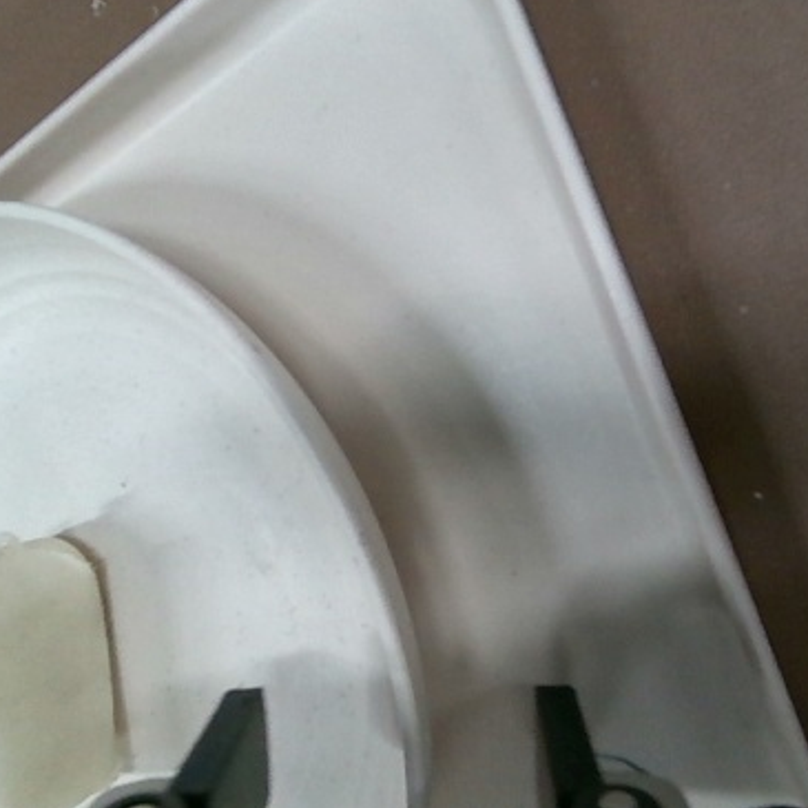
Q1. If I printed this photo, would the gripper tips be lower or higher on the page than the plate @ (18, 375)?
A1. The gripper tips are lower in the photo.

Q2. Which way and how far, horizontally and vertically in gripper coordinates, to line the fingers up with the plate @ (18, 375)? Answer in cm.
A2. It's 9.2 cm left and 6.5 cm up.

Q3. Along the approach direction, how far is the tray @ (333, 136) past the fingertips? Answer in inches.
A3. 0.4 in more.

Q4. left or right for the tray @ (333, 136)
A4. Confirmed: left.

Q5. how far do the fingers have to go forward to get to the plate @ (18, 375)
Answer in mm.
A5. Looks like 47 mm.

